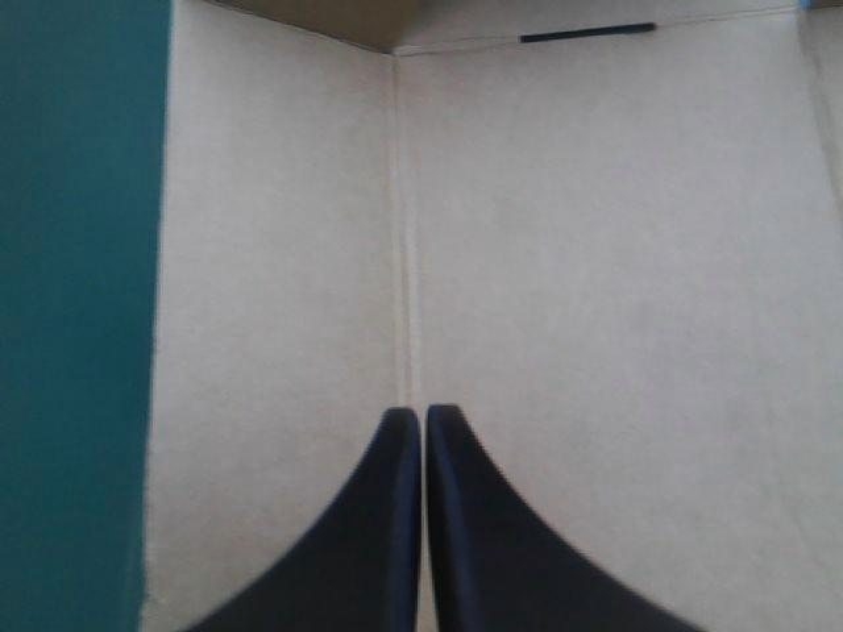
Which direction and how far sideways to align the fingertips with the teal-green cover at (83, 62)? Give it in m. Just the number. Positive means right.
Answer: -0.169
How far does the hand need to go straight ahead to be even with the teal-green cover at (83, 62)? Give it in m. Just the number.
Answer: 0.254
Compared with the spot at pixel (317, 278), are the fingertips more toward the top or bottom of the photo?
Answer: bottom
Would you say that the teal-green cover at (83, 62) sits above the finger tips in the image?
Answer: yes
